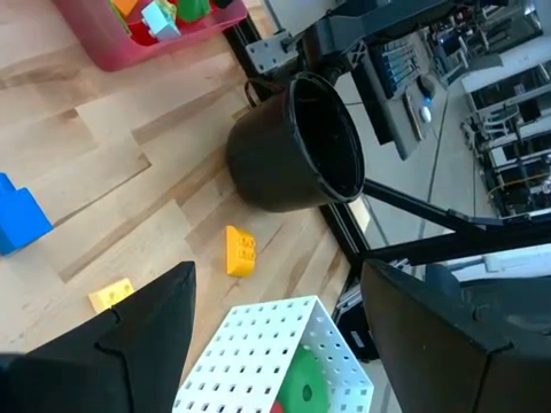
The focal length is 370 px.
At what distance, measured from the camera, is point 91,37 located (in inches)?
14.51

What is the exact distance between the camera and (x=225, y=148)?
51.9 centimetres

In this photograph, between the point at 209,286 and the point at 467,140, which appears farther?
the point at 467,140

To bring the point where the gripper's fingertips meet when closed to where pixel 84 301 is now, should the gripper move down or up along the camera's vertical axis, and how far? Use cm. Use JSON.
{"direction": "down", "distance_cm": 6.3}

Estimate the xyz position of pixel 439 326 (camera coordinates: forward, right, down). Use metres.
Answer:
(0.073, 0.031, 0.023)

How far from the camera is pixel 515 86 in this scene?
4426 mm

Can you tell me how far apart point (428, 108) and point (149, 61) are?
1.155 meters

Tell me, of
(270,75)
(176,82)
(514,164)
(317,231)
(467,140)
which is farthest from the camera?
(467,140)

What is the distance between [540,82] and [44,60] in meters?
5.202

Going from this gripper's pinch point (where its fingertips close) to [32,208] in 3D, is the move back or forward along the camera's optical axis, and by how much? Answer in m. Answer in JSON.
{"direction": "forward", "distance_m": 0.157}

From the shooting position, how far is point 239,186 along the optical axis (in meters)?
0.508

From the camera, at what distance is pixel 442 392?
0.073 m

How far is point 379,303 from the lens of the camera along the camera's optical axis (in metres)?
0.096

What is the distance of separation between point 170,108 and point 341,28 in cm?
26.6

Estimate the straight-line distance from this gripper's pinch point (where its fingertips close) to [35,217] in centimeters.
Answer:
24.1

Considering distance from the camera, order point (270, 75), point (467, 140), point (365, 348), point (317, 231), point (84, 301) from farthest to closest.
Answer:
point (467, 140) > point (365, 348) > point (317, 231) > point (270, 75) > point (84, 301)

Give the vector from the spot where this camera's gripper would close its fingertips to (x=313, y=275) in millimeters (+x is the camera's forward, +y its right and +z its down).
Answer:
(504, 60, 94)

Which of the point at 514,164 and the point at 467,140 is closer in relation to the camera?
the point at 514,164

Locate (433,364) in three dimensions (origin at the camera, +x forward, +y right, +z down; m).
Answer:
(0.075, 0.031, 0.031)

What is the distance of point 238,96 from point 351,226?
13.16 inches

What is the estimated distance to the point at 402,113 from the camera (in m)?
1.071

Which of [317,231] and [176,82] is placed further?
[317,231]

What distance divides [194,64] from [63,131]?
9.34 inches

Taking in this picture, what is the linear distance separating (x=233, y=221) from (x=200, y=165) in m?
0.086

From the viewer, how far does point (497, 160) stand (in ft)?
15.361

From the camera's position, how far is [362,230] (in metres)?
0.763

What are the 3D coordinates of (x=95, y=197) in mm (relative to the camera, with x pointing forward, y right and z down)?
(344, -172, -8)
